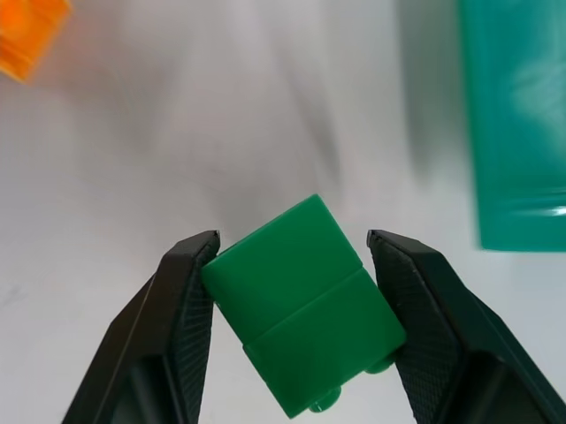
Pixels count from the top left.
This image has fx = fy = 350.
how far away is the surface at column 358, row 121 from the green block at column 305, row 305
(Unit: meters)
0.083 m
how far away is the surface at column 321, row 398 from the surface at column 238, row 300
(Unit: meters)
0.028 m
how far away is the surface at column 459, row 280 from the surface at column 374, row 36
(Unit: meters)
0.104 m
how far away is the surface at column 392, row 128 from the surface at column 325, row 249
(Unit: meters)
0.076 m
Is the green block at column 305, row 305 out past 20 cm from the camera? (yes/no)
no
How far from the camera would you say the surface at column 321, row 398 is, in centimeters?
7.6 cm
